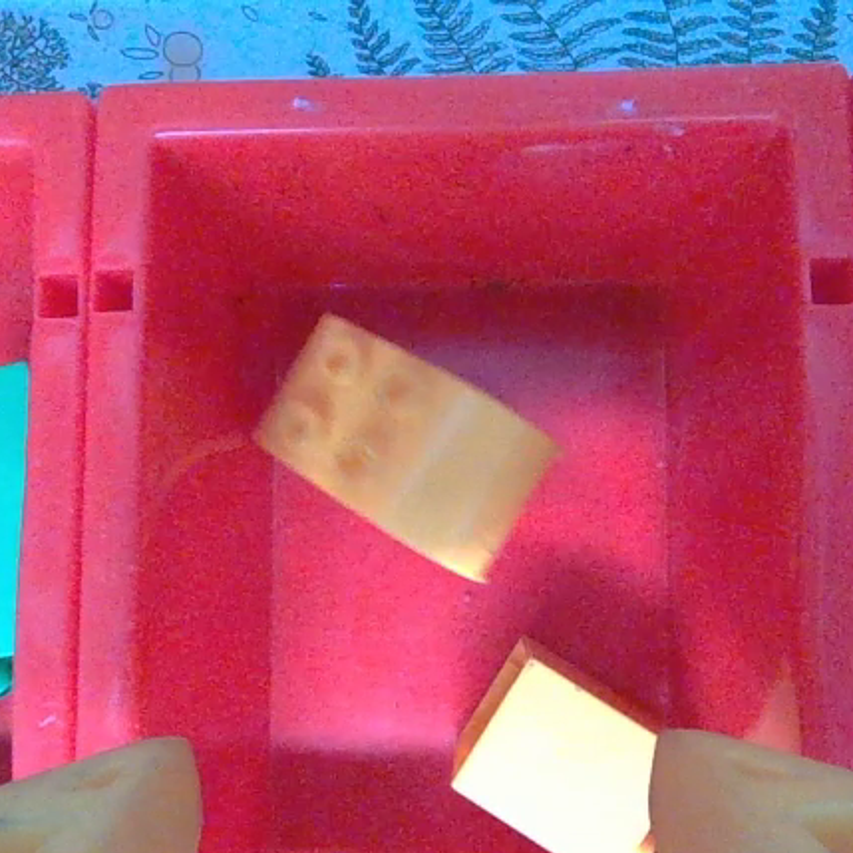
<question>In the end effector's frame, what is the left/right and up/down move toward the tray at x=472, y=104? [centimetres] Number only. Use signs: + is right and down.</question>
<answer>(0.8, -7.3)</answer>
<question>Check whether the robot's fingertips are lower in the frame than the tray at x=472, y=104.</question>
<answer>yes</answer>
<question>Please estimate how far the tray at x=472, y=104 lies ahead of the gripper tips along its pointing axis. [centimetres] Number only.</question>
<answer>6.6</answer>
